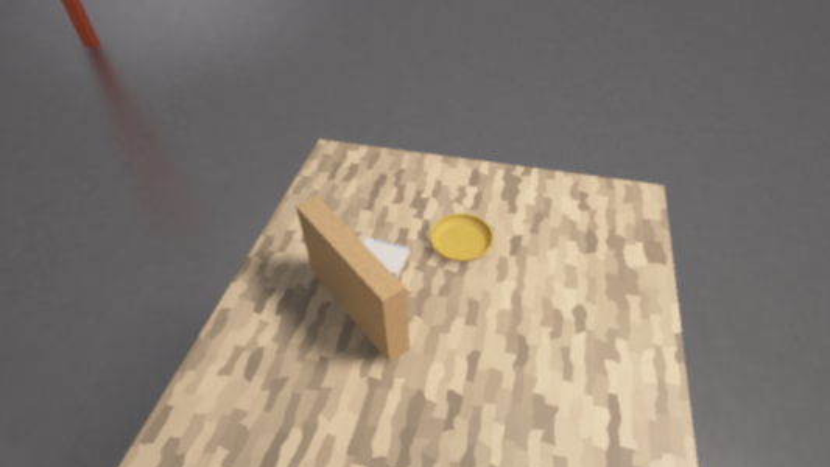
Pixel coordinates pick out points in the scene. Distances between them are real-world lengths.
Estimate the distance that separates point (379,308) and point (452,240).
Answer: approx. 0.229 m
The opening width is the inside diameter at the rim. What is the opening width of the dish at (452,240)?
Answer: approx. 0.085 m
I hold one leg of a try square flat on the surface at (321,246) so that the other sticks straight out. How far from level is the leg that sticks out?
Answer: approx. 1 deg
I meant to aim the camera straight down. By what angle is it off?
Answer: approx. 44 deg
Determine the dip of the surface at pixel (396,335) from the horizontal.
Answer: approx. 90 deg
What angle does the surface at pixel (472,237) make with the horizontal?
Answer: approx. 1 deg
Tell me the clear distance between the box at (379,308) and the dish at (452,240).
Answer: approx. 0.120 m
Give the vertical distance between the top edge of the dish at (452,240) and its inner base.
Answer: approx. 0.012 m
